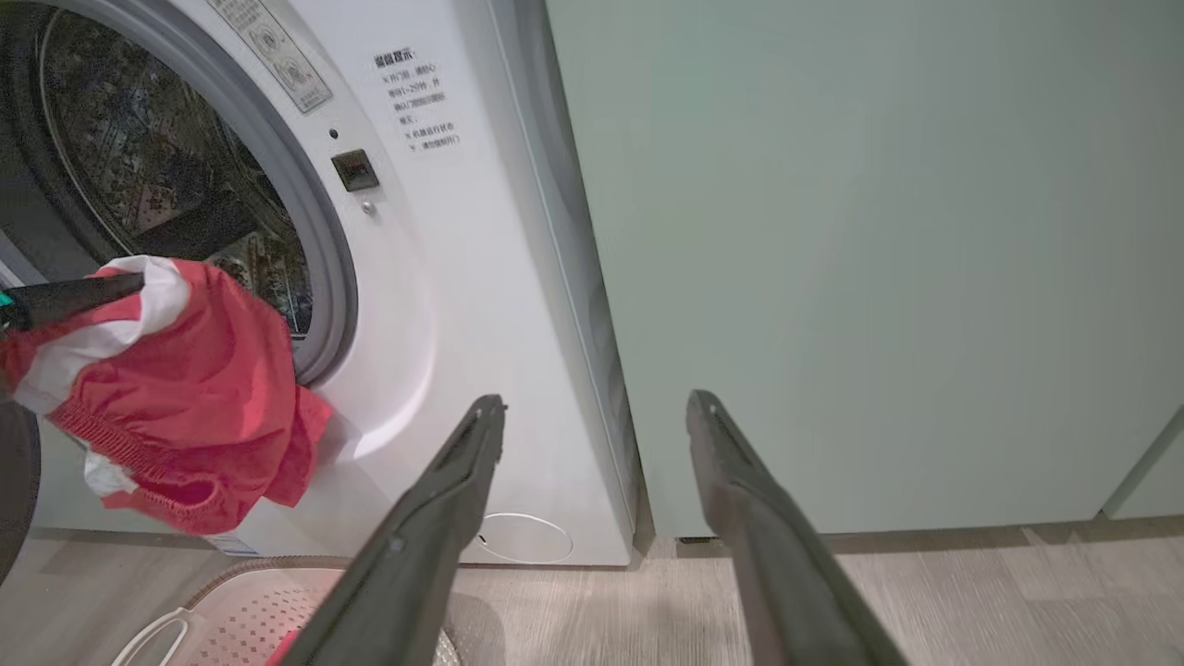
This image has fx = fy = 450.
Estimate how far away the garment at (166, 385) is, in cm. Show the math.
Actual size ≈ 18.3 cm
Endpoints: (109, 303), (251, 506)
Size in pixels = √((251 - 109)² + (506 - 303)²) = 248 px
Depth = focal length × actual size / size in pixels = 450 × 18.3 / 248 = 33.2 cm
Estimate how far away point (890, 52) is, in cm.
20.3
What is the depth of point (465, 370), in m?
0.346
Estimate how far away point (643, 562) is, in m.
0.546
